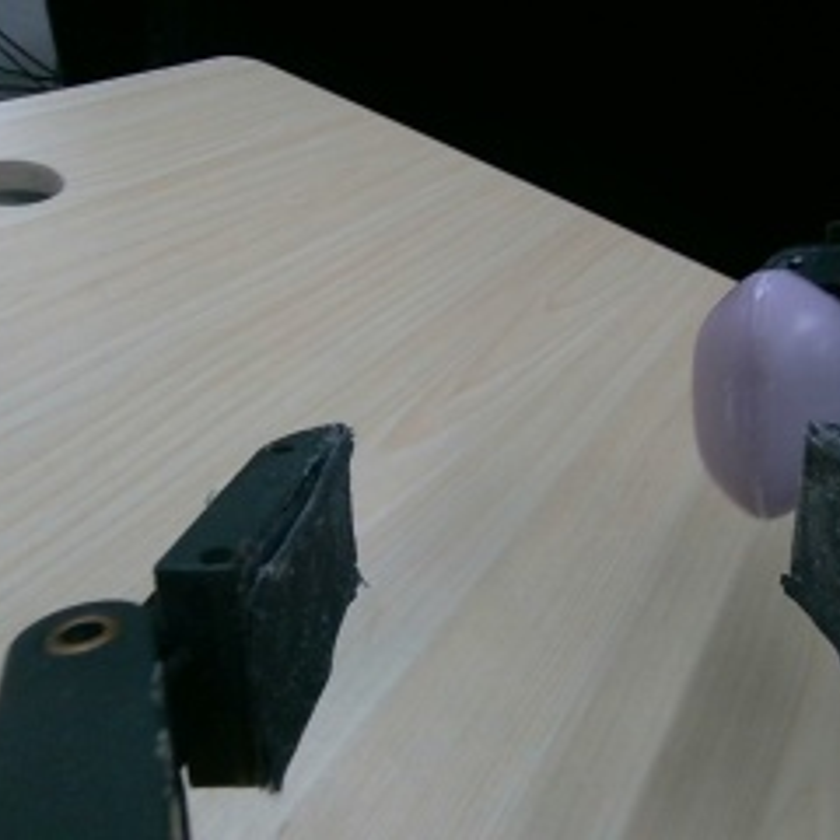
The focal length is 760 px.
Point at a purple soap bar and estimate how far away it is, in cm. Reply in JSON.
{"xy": [789, 337], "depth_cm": 14.8}
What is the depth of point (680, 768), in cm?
23.9
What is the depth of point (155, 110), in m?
0.507
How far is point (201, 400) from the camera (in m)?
0.312
